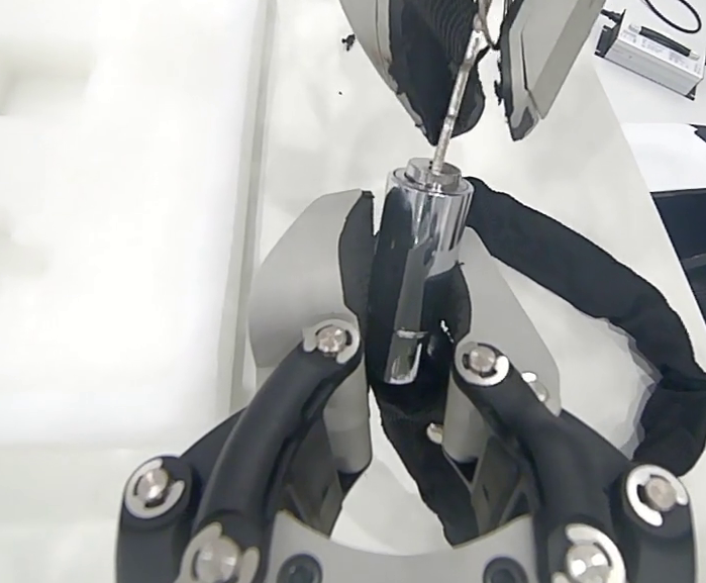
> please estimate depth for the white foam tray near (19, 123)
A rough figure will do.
22 cm
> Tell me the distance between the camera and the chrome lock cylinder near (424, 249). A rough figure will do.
10 cm
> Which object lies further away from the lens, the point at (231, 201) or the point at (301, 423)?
the point at (231, 201)
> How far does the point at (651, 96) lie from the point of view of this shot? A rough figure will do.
111 cm
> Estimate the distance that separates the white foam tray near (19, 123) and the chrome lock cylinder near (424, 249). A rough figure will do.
21 cm
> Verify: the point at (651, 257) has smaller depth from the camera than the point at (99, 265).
nope
